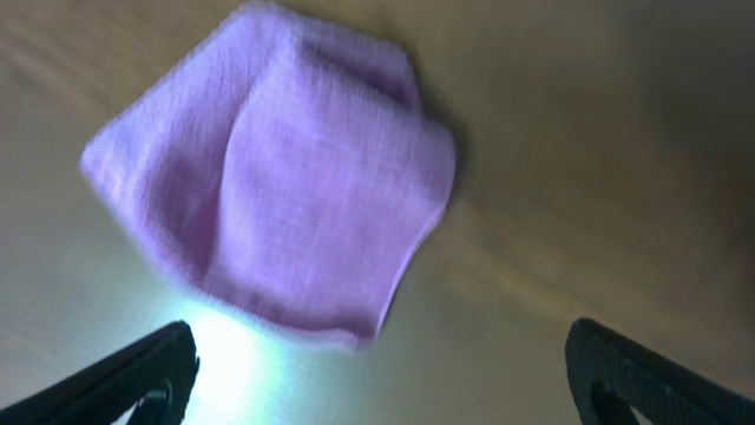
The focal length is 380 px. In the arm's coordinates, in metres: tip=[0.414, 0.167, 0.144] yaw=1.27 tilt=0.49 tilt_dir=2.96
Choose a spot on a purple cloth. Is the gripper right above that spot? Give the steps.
Purple cloth: pixel (268, 171)
Where the gripper would land: (388, 279)
Error right in the image ≈ -0.073 m
Error up in the image ≈ 0.066 m
Image right, in the arm's axes = (cos(yaw), sin(yaw)) = (cos(1.27), sin(1.27)) = (0.296, 0.955)
Image up, in the arm's axes = (-sin(yaw), cos(yaw)) = (-0.955, 0.296)
Move = error right × image right + error up × image up = -0.073 × (0.296, 0.955) + 0.066 × (-0.955, 0.296) = (-0.085, -0.050) m
Goal = tip + move = (0.414, 0.167) + (-0.085, -0.050) = (0.329, 0.117) m
Distance to move = √((-0.085)² + (-0.050)²) = 0.099 m
Lined up (within 0.02 m)? 0.099 ≥ 0.02, so no
